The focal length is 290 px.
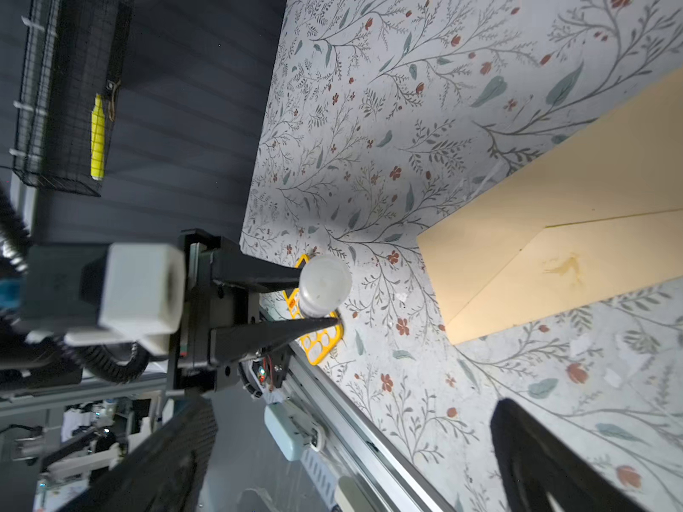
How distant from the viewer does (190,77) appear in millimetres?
642

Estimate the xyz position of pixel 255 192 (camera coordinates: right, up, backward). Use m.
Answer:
(-0.196, 0.138, -0.669)

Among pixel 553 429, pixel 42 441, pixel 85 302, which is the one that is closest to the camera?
pixel 85 302

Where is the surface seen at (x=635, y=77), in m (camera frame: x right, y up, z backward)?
(0.199, 0.113, -0.183)

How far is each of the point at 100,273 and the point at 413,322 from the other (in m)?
0.26

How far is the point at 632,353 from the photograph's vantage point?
6.86 inches

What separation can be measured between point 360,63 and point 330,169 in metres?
0.15

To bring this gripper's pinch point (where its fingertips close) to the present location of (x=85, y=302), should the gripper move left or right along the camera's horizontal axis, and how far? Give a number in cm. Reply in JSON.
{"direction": "left", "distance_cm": 9.5}

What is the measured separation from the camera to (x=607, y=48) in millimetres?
196

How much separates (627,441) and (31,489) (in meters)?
1.20

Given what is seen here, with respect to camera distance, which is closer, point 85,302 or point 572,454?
point 572,454

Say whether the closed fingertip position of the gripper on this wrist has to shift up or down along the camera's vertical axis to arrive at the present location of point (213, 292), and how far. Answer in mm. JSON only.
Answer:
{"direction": "up", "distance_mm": 26}

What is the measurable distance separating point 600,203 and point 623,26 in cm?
11.8

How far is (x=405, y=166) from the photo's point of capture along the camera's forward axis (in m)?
0.33

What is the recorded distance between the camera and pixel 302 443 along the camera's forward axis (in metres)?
0.37

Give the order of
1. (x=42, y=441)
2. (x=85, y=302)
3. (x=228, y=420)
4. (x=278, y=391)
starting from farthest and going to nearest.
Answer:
(x=42, y=441) → (x=228, y=420) → (x=278, y=391) → (x=85, y=302)

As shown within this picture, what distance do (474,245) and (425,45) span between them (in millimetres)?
232

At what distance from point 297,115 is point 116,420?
1.30 metres

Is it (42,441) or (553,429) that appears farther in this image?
(42,441)

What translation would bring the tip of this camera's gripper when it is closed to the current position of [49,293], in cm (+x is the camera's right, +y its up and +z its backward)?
(-10.6, 3.6, -1.1)

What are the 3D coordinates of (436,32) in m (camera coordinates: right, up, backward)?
(0.108, 0.236, -0.314)

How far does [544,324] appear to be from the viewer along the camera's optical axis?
212 mm

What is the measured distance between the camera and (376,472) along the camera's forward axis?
1.063 feet

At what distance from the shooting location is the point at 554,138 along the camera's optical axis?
217mm

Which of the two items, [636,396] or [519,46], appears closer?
[636,396]

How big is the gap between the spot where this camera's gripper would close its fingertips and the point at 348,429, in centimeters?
31.1

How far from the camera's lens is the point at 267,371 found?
1.694 ft
